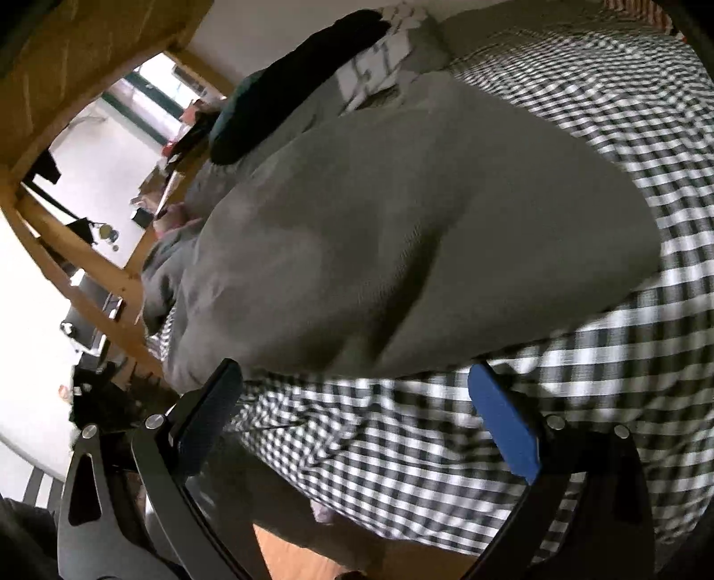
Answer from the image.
Not the pixel distance, the real one: how far is the spot at pixel (x=353, y=346) from the spot at pixel (x=507, y=362) (centimeters)? Roughly is fine. Number only. 9
Which of the two, the spot at pixel (x=158, y=472) or the spot at pixel (x=353, y=346), is further from the camera? spot at pixel (x=353, y=346)
I'm trying to figure out if the spot at pixel (x=471, y=242) or the spot at pixel (x=485, y=408) is closer to the camera. Which? spot at pixel (x=485, y=408)
Say the depth of the spot at pixel (x=485, y=172). Give it in centimeters. Roughly is fine. Number only. 12
Quick check: how far is the spot at pixel (x=485, y=408) from the spot at pixel (x=128, y=372) (centimeters)? Roughly is fine. Number only. 239
Report the depth value at the spot at pixel (x=128, y=372). Give it in centimeters. Roughly is fine. Number only. 154
